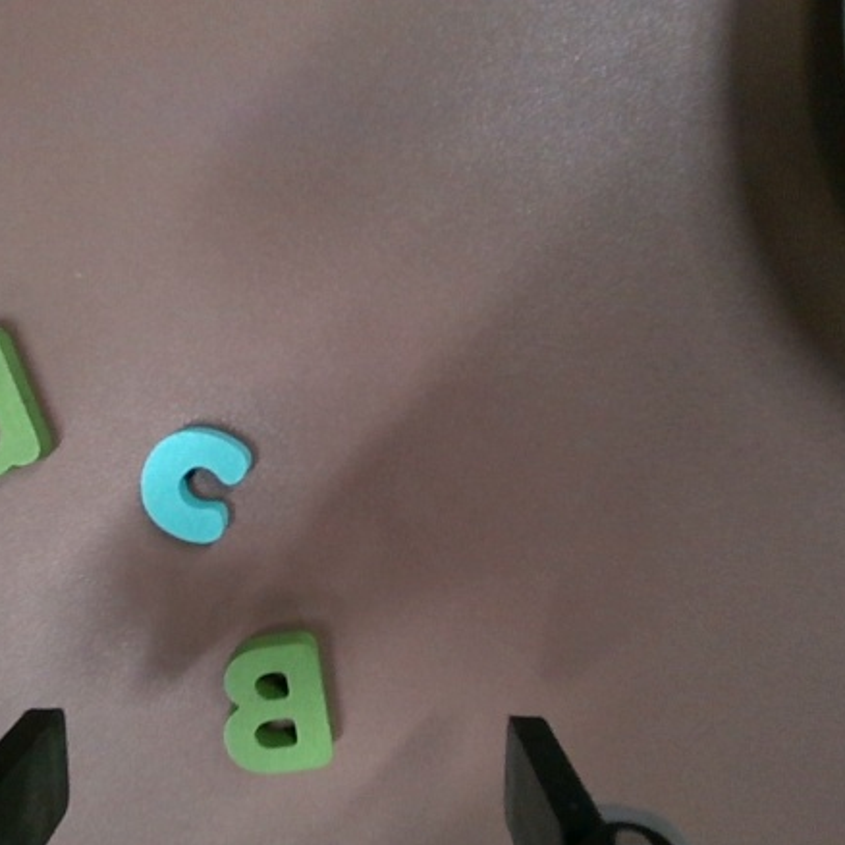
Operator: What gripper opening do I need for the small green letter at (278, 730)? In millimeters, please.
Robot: 21 millimeters
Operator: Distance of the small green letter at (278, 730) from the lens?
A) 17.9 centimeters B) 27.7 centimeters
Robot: A
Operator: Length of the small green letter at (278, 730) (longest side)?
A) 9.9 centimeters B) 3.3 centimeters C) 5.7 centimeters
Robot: B
